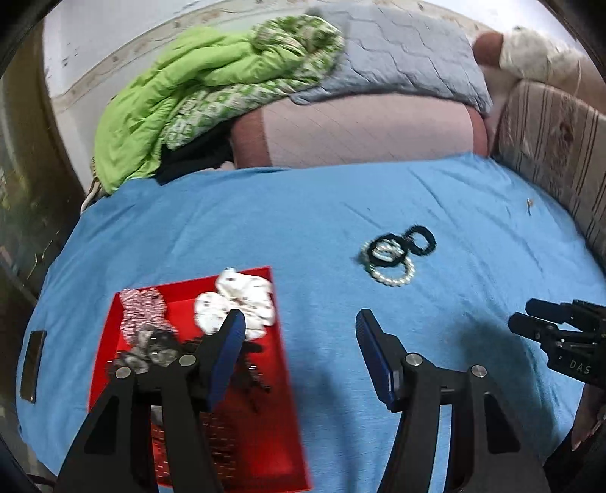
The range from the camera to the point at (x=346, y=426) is 0.163 m.
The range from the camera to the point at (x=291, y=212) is 0.406 m.
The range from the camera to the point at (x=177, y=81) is 0.426 m.
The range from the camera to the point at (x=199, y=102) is 0.499 m.
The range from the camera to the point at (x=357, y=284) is 0.283 m.
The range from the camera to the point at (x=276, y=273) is 0.308 m.
